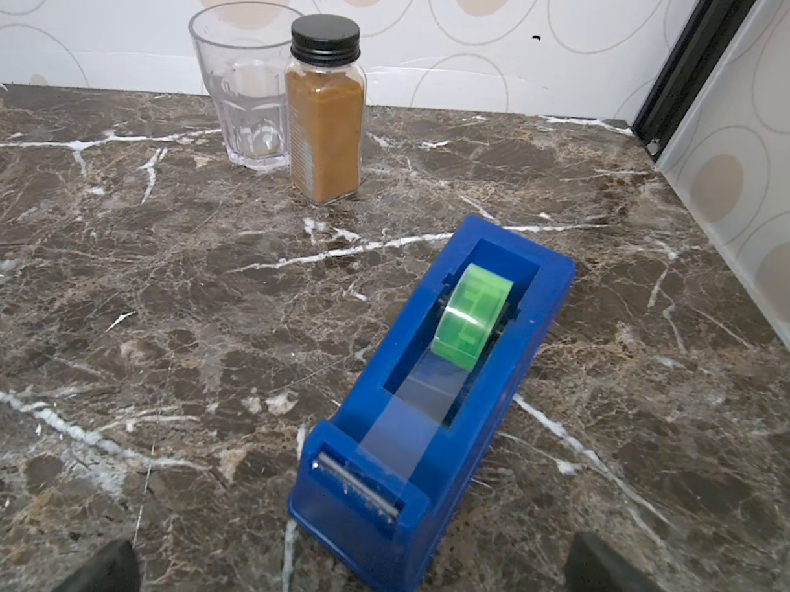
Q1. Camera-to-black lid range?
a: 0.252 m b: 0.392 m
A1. a

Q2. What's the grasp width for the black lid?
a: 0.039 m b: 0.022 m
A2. a

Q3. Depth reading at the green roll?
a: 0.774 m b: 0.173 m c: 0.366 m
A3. b

